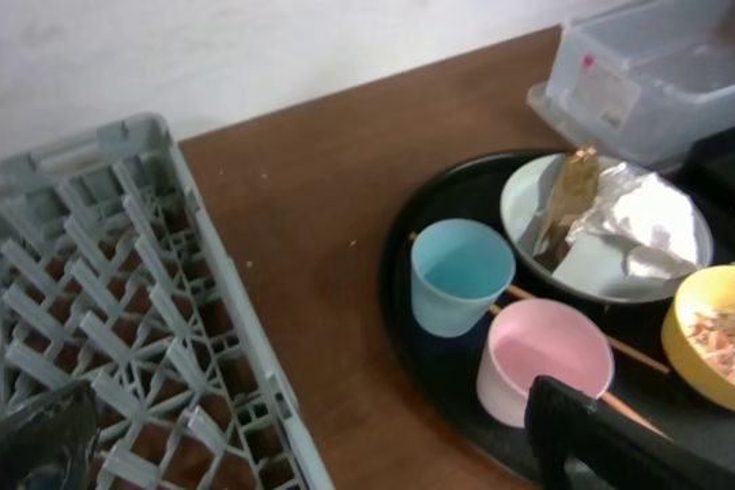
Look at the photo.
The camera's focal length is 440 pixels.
The breadth of the light blue cup at column 464, row 266 is about 7.5 cm.
The pink cup at column 546, row 340 and the shallow tray at column 709, row 429 sit about 14.9 cm from each other.
